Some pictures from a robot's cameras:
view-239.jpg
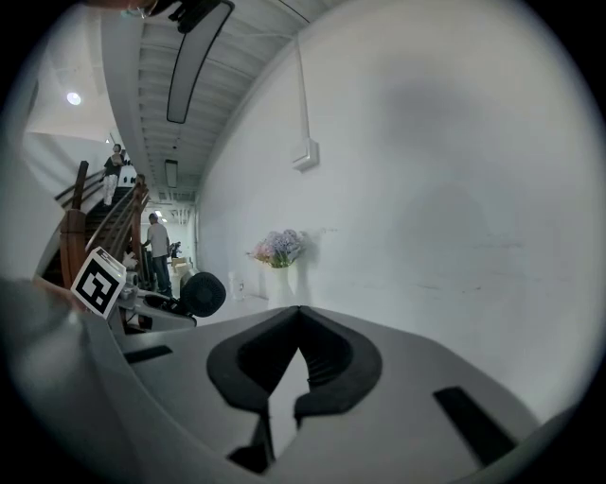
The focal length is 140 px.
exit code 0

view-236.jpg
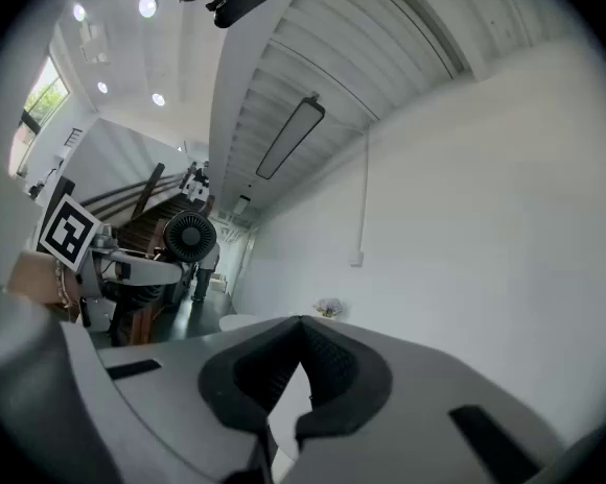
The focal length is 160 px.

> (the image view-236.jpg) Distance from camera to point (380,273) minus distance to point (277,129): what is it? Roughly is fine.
-79 centimetres
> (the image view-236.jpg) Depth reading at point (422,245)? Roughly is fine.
69 centimetres
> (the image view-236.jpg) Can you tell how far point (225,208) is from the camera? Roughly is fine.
422 centimetres
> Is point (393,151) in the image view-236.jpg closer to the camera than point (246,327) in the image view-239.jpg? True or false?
false
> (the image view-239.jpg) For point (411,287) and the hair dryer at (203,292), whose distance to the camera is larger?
point (411,287)
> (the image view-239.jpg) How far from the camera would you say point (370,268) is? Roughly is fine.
34 centimetres
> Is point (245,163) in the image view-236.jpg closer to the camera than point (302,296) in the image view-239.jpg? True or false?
false
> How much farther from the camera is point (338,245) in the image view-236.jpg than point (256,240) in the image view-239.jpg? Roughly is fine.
47 centimetres
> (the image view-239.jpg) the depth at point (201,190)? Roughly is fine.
249 centimetres
